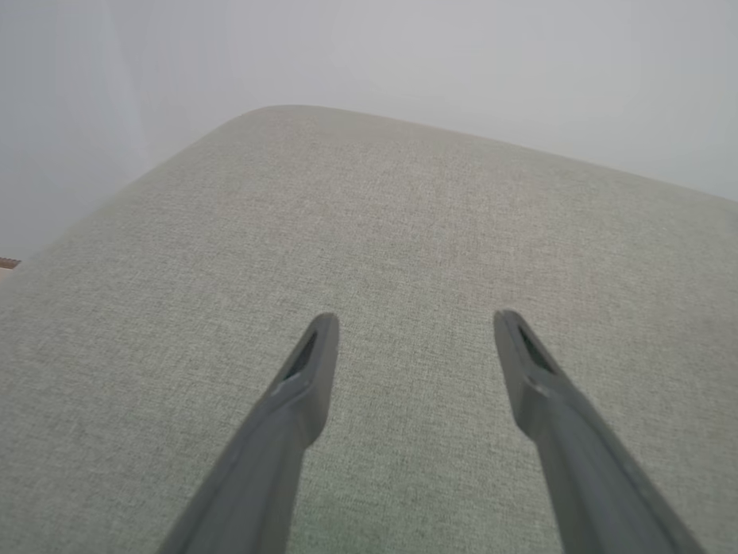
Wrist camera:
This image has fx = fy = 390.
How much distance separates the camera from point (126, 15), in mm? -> 573
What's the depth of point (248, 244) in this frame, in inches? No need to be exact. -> 11
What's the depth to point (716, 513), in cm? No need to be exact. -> 16
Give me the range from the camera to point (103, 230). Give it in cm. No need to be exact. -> 28
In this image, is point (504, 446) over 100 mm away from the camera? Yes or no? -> yes
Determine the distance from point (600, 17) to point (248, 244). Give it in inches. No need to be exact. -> 21
